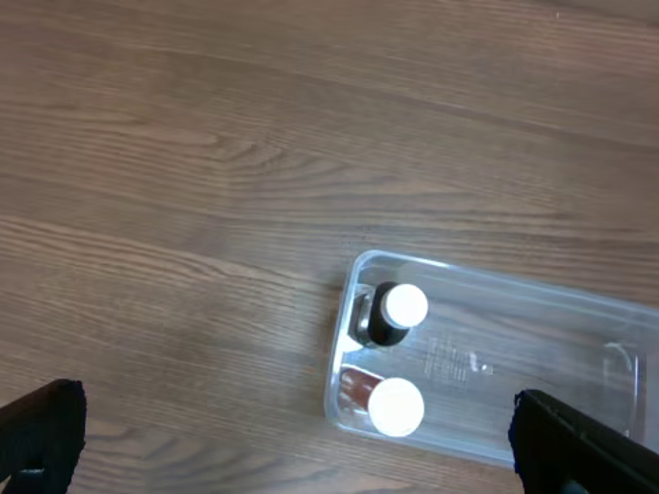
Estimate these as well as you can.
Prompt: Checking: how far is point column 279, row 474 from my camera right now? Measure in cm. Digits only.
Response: 38.3

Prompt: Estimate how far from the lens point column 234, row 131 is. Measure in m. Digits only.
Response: 0.446

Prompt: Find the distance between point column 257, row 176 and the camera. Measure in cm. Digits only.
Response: 43.9

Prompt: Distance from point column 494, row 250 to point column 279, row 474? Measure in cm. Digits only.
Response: 29.4

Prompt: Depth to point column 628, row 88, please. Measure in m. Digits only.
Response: 0.523

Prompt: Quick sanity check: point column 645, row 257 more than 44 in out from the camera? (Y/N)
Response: N

